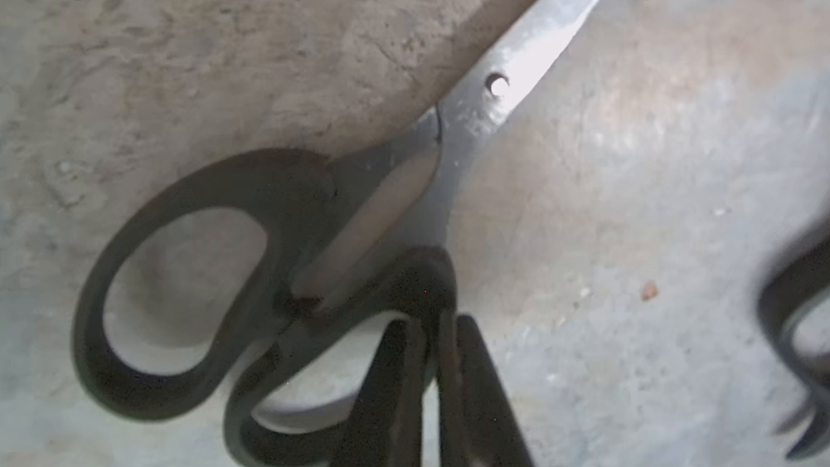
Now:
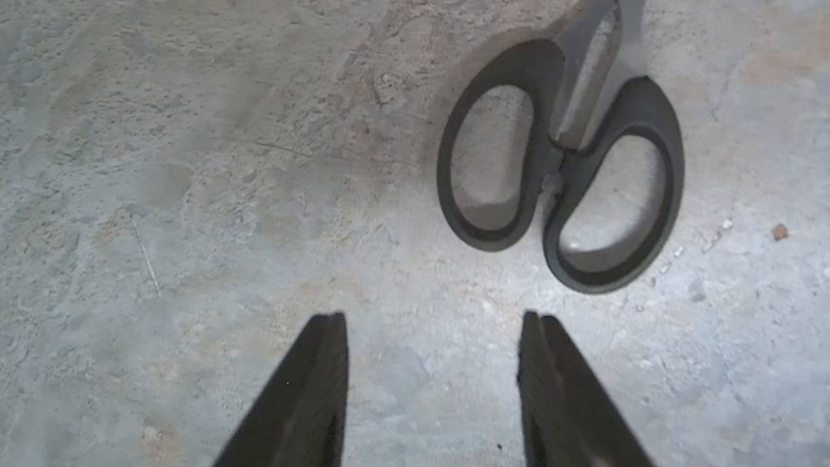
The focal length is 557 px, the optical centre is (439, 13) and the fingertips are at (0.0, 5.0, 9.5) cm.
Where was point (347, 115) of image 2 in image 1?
[14, 229]
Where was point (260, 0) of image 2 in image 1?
out of view
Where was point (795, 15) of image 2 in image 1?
[673, 17]
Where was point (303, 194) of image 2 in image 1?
out of view
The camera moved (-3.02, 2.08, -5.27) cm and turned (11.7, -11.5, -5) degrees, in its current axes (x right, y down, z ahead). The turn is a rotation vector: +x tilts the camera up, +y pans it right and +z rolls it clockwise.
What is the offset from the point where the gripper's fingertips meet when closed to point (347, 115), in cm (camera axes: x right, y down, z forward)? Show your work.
Match in image 1: (14, 229)
Lens distortion: small
With the camera's turn undone = (14, 229) rotated by (-11.7, 11.5, 5) degrees = (120, 301)
Disparity in x = 120 - 347 = -227 px
Pixels from centre = 120 - 439 = -319 px
Depth = (focal length * move right - pixels from centre * move ahead) / disparity = (557 * (-3.02) - (-319) * (-5.27)) / (-227) = (-1682.14 - 1681.13) / (-227) = -3363.27 / (-227) = 14.8 cm
Right of the camera: about -2.4 cm
Down from the camera: about 2.5 cm
From the fingertips = (right, down, depth) - fingertips = (-2.4, 2.5, 14.8) - (0.0, 5.0, 9.5) = (-2.4, -2.5, 5.3) cm
Between the fingers? no
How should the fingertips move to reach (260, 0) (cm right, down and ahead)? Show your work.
Match in image 1: out of view, so can't triangulate
Depth by eye: about 14.9 cm
Right of the camera = (x - centre x) * depth / focal length = (260 - 439) * 14.9 / 557 = -4.8 cm
Down from the camera = (y - centre y) * depth / focal length = (0 - 13) * 14.9 / 557 = -0.3 cm
From the fingertips = (right, down, depth) - fingertips = (-4.8, -0.3, 14.9) - (0.0, 5.0, 9.5) = (-4.8, -5.3, 5.4) cm
Between the fingers? no
